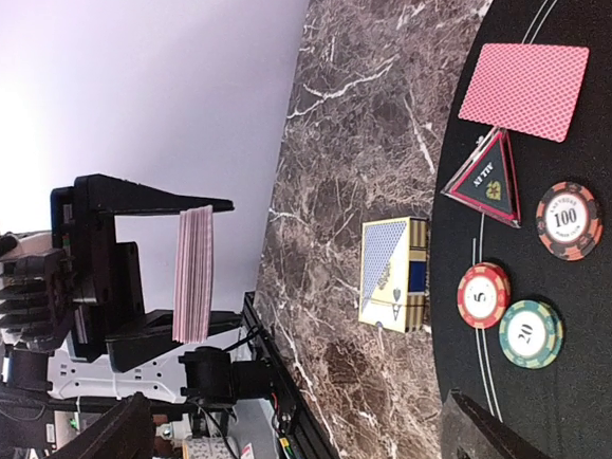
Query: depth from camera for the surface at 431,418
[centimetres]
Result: 24.7 cm
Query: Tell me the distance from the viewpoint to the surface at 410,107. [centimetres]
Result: 30.5 cm
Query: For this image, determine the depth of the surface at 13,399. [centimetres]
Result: 32.1 cm
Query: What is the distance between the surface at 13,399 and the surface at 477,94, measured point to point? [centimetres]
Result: 59.1 cm
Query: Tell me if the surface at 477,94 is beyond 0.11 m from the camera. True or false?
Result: true
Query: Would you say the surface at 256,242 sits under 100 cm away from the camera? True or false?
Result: true
